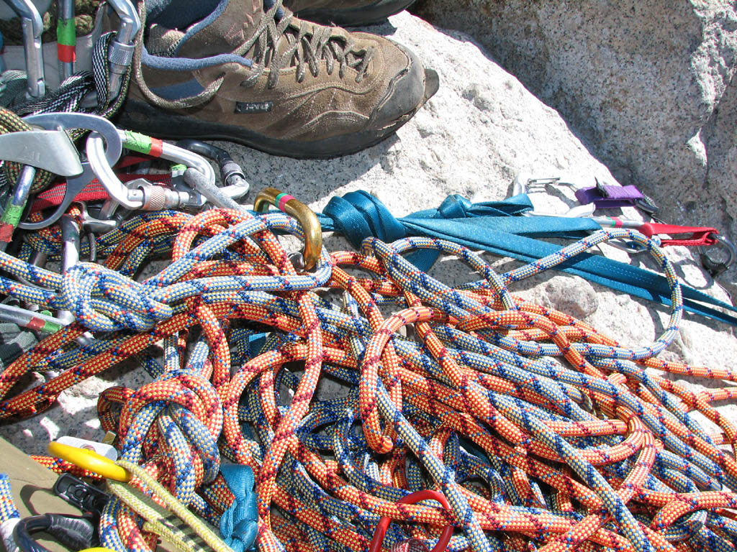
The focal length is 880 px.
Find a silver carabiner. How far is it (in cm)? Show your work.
Pixel: (142, 186)
Edges: (89, 161), (213, 185)
Apparent size = √((213 − 89)² + (185 − 161)²) = 126 px
Physical size ≈ 10.4 cm
Depth = focal length × physical size / apparent size = 880 × 10.4 / 126 = 72.6 cm
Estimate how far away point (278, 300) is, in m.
0.700
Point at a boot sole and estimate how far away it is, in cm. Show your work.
Pixel: (255, 140)
Edges: (119, 124), (408, 120)
Apparent size = √((408 − 119)² + (124 − 120)²) = 289 px
Physical size ≈ 27.6 cm
Depth = focal length × physical size / apparent size = 880 × 27.6 / 289 = 84.0 cm
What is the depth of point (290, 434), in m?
0.647
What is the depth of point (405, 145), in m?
0.963
